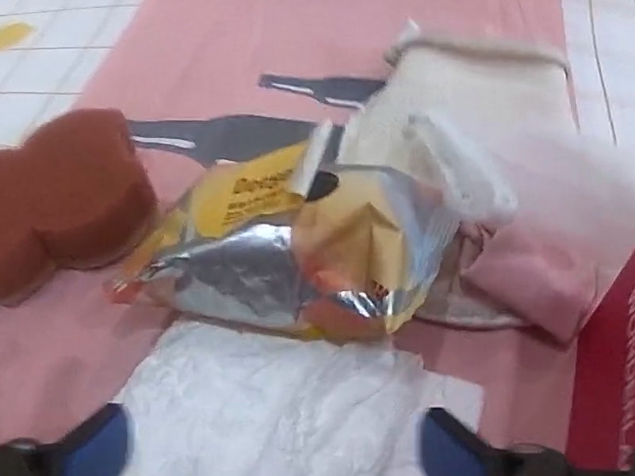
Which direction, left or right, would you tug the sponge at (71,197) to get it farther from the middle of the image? Left
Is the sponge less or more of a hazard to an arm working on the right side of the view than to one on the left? Less
